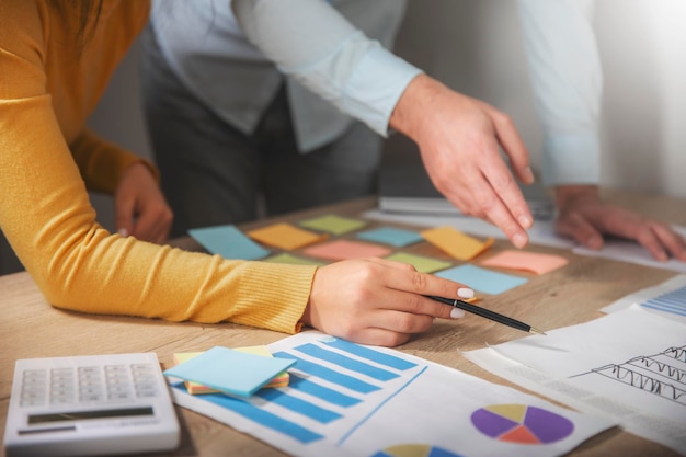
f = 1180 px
Q1. Which object has the greater depth, the pink sticky note at (525, 261) or the blue sticky note at (230, 370)?
[A] the pink sticky note
[B] the blue sticky note
A1. A

